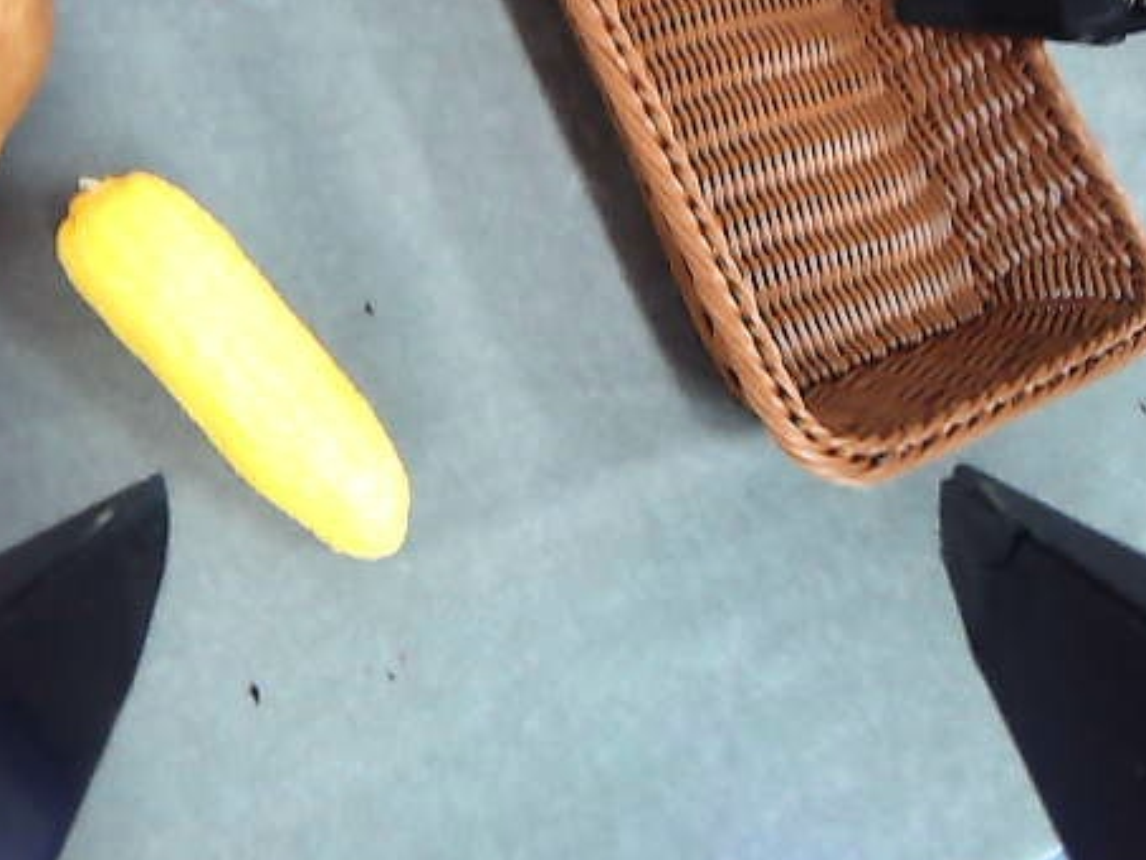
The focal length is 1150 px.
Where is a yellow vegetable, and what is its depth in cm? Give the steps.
Location: (147, 256)
Edge pixels: (85, 185), (400, 541)
Apparent size = √((400 - 85)² + (541 - 185)²) = 475 px
Physical size ≈ 13.5 cm
Depth = focal length · physical size / apparent size = 1150 · 13.5 / 475 = 32.7 cm
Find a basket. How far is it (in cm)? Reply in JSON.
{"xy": [911, 256], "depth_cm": 47.2}
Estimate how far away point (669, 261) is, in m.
0.43
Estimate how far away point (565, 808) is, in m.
0.35
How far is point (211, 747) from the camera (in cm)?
31.8
